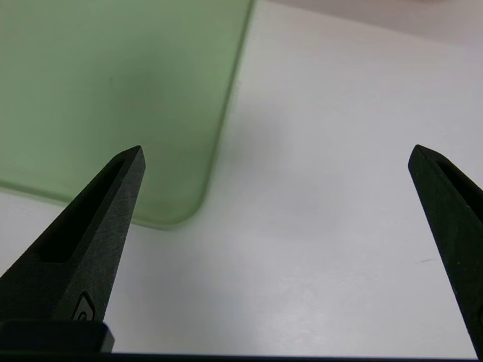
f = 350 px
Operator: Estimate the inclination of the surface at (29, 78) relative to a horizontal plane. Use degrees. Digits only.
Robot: 0
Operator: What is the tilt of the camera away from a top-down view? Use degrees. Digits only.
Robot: 7
